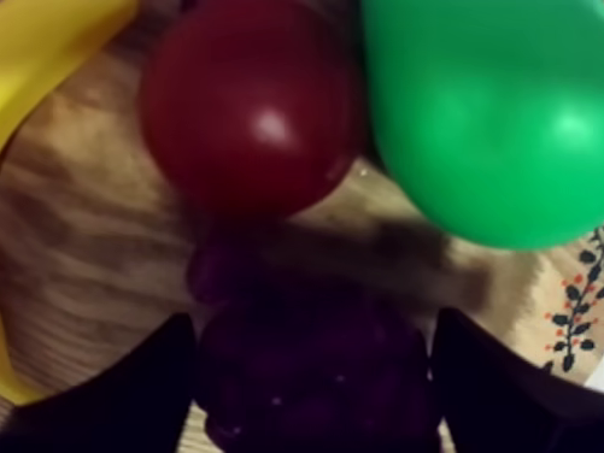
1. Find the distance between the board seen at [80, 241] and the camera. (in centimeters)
13.9 cm.
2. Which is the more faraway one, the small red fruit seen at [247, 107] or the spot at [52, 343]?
The spot at [52, 343].
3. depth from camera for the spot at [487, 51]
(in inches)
2.8 in.
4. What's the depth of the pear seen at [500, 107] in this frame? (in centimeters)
7.1 cm.
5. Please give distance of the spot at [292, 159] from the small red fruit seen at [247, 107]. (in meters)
0.013 m.
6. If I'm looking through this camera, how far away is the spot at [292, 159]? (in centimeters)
8.6 cm.
